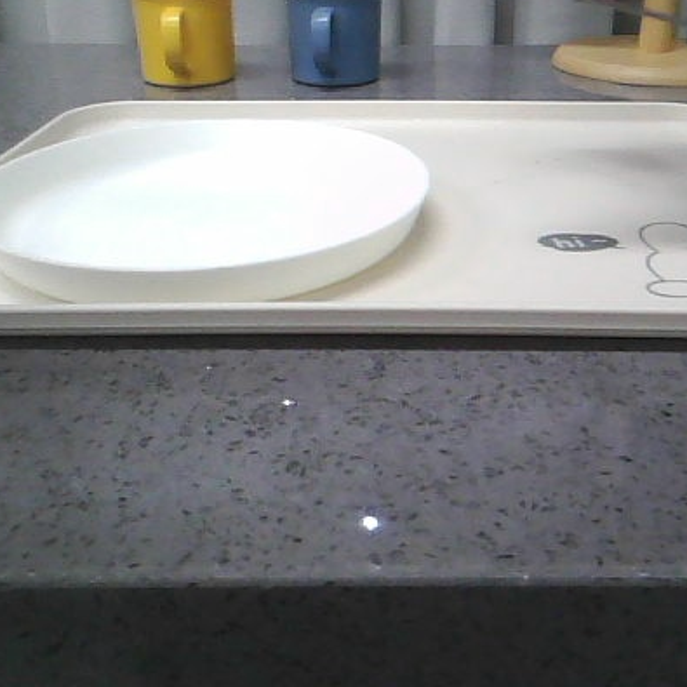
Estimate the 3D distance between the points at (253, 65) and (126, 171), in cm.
39.2
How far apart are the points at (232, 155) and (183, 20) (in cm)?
20.0
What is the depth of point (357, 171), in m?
0.414
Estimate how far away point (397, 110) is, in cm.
50.7
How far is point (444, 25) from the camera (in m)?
0.769
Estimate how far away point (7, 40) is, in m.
0.842
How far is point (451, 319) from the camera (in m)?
0.266
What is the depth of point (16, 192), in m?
0.368
